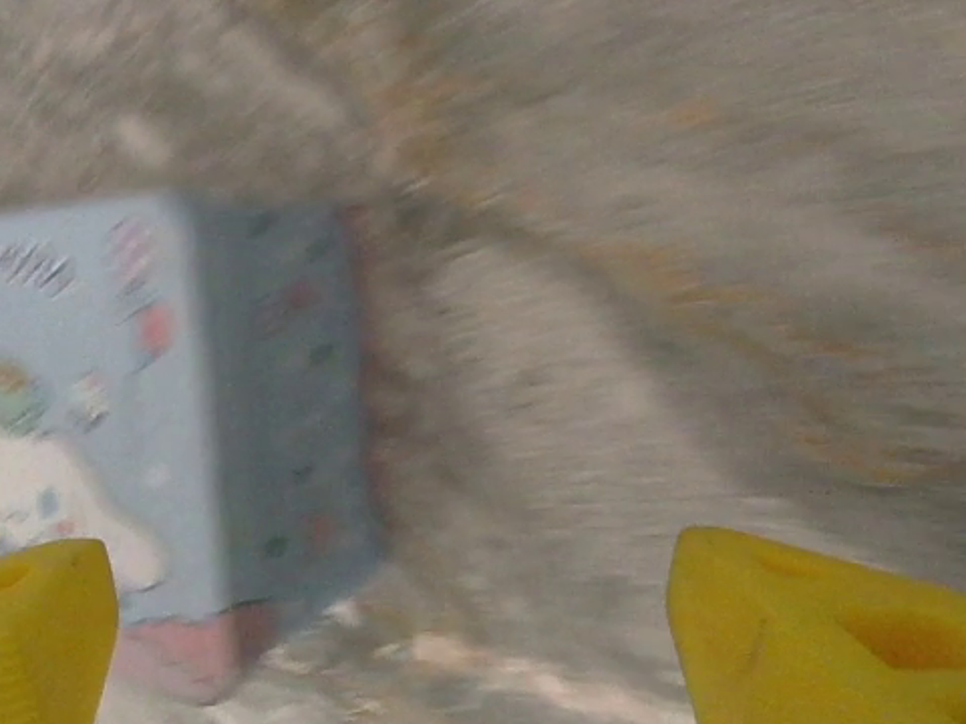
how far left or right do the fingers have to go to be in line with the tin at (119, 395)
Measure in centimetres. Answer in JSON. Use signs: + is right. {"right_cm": -6.8}
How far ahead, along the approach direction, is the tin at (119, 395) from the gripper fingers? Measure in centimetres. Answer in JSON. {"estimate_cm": 9.8}
